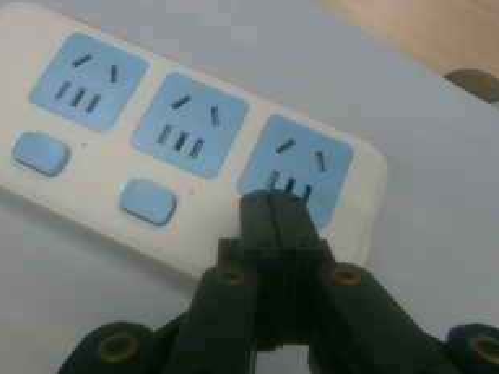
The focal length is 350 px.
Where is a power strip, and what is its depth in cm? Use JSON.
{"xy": [145, 147], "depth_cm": 12.7}
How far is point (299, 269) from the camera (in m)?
0.079
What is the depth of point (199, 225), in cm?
12.1
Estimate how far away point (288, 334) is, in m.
0.080
